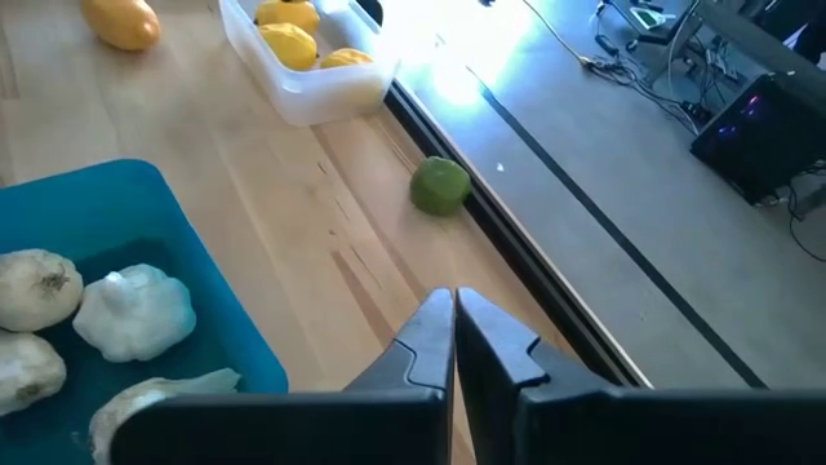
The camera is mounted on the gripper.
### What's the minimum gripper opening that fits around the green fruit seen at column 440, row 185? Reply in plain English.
The width across the green fruit seen at column 440, row 185 works out to 5.1 centimetres.

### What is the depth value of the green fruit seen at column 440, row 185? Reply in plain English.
The camera is separated from the green fruit seen at column 440, row 185 by 36.0 centimetres.

